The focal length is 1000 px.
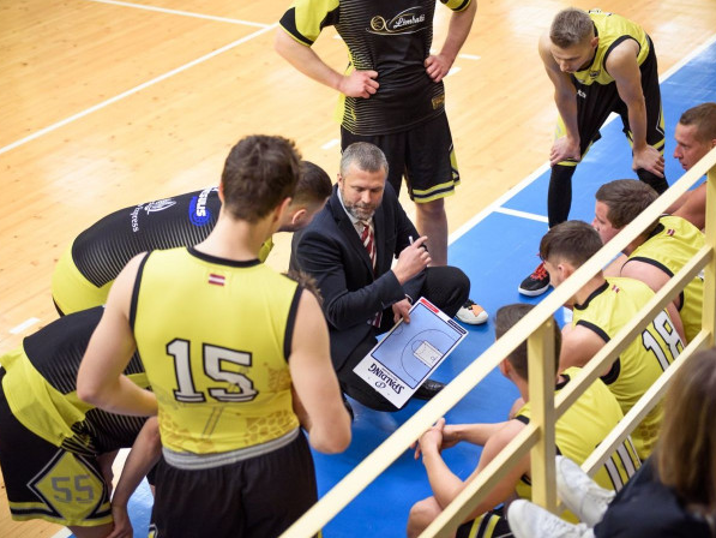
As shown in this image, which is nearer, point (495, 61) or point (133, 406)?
point (133, 406)

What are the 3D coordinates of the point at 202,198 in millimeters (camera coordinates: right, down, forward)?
(-625, -281, 4015)

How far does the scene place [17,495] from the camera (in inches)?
138

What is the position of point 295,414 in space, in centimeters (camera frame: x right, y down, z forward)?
(-18, 41, 282)

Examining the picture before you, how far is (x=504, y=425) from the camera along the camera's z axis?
10.3 ft

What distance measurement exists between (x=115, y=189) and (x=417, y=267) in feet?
11.9

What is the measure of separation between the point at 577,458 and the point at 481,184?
3860 mm

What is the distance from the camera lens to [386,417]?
464 cm

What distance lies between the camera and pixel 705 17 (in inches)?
365

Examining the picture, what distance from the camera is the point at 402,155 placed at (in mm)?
5222

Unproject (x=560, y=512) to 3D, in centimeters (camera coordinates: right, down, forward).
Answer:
(55, 66, 268)

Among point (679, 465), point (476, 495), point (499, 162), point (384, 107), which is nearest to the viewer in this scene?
point (679, 465)

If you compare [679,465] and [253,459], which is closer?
[679,465]

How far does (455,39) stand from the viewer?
5.41 meters

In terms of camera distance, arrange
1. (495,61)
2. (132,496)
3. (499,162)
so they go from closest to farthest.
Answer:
1. (132,496)
2. (499,162)
3. (495,61)

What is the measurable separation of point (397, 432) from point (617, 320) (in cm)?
177

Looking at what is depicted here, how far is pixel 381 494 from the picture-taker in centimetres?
414

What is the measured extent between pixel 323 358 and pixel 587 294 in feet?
5.30

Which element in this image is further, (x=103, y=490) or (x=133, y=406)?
(x=103, y=490)

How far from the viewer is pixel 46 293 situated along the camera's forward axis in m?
6.02

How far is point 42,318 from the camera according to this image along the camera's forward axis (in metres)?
5.74

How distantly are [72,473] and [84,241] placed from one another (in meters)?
1.01

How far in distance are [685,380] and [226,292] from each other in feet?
3.63
